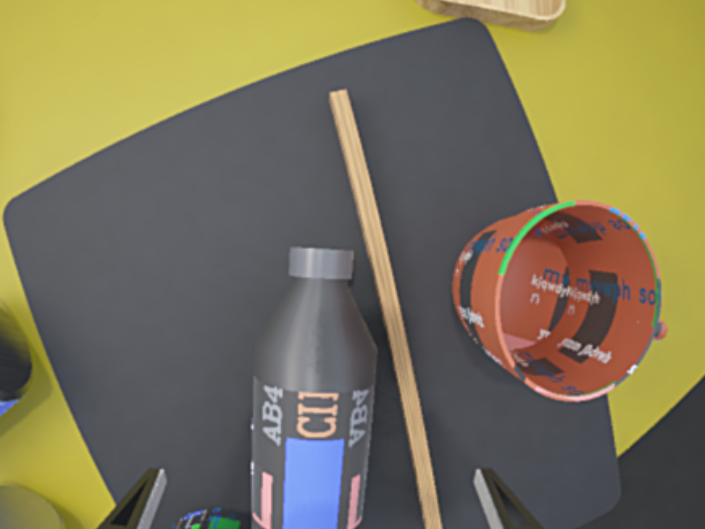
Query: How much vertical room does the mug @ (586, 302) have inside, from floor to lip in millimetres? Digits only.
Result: 77
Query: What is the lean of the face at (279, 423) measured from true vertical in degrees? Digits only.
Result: 61
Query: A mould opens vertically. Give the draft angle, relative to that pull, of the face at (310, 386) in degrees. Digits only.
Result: 88
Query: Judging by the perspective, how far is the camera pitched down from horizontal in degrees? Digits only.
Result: 86
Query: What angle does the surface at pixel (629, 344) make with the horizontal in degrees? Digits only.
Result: 90
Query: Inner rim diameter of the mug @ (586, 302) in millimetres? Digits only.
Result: 78
